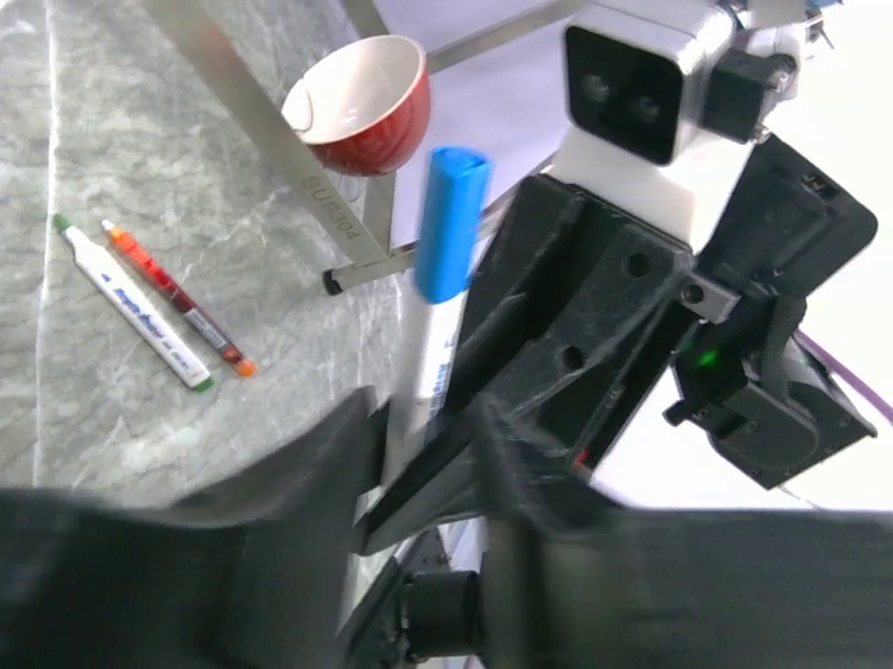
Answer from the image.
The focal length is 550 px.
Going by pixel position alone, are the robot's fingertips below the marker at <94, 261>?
Yes.
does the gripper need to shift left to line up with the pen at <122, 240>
Yes.
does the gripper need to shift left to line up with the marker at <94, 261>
Yes.
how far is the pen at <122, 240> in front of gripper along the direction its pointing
130 mm.
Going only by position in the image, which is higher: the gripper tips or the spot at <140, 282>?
The spot at <140, 282>.
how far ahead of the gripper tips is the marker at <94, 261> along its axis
107 mm.
